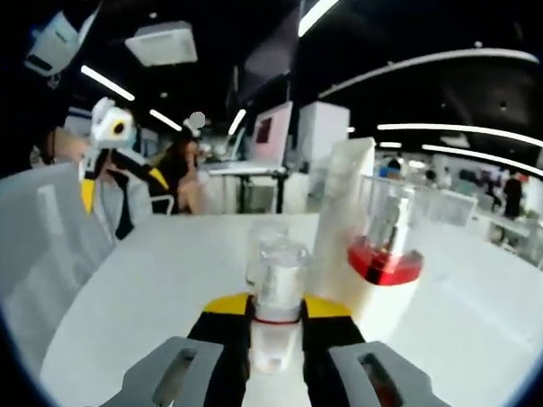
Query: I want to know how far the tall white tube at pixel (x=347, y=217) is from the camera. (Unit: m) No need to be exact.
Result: 0.11 metres.
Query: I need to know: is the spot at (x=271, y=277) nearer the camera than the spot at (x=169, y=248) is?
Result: Yes.
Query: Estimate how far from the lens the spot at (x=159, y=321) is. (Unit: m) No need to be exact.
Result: 0.15 metres.
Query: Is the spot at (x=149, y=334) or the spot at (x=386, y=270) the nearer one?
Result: The spot at (x=386, y=270).
